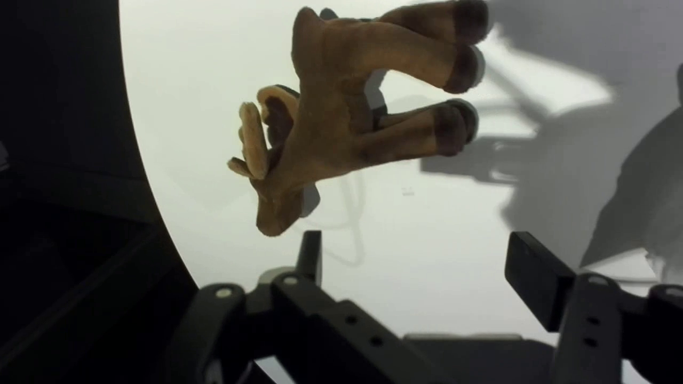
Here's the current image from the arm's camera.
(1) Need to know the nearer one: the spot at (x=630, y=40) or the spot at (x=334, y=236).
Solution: The spot at (x=630, y=40).
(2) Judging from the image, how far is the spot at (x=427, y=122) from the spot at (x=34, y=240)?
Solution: About 68.2in.
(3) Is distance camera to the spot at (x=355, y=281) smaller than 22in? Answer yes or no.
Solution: Yes.
